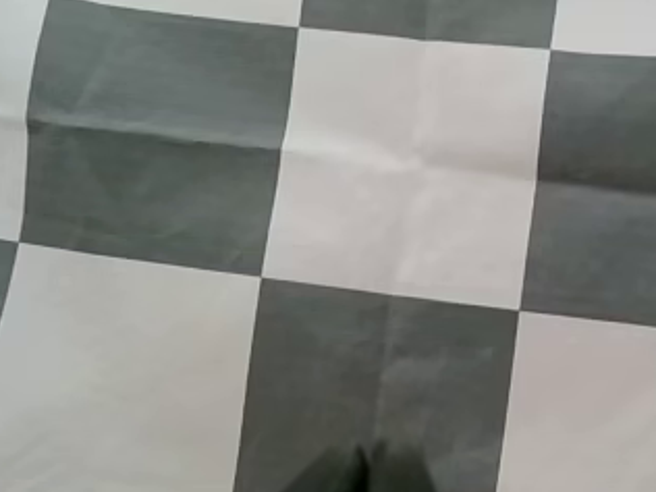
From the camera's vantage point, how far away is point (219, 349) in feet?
1.61

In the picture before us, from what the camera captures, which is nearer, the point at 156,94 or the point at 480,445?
the point at 480,445

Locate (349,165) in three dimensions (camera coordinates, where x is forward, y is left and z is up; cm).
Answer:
(48.1, -1.4, 4.8)

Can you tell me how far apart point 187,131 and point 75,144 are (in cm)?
6.9

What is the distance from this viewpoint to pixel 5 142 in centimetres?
52.4

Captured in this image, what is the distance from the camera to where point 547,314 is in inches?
17.64

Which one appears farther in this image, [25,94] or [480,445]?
[25,94]

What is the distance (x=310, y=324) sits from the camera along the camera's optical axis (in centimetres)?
48.2

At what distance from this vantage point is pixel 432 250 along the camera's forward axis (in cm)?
46.8

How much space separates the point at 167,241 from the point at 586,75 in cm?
26.5

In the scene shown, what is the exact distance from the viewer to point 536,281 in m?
0.45

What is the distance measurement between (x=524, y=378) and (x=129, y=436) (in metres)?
0.23

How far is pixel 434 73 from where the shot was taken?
0.47 metres

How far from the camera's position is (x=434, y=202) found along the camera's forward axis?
468 millimetres

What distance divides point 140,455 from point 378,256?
0.18m

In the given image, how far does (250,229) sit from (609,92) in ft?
0.74

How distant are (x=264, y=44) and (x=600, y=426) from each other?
0.30 meters

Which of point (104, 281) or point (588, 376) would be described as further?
point (104, 281)

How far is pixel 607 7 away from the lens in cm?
44.5

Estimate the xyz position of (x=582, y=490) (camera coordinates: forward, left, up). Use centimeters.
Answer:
(43.7, -14.3, -13.9)

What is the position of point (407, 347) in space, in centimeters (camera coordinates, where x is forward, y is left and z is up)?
(46.9, -4.7, -5.9)
